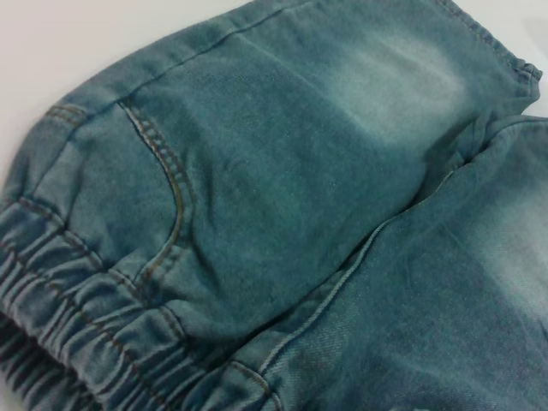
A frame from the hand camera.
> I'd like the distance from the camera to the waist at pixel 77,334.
207 millimetres
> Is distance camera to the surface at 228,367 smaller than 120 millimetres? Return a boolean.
false
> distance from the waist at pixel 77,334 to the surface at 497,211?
300 millimetres
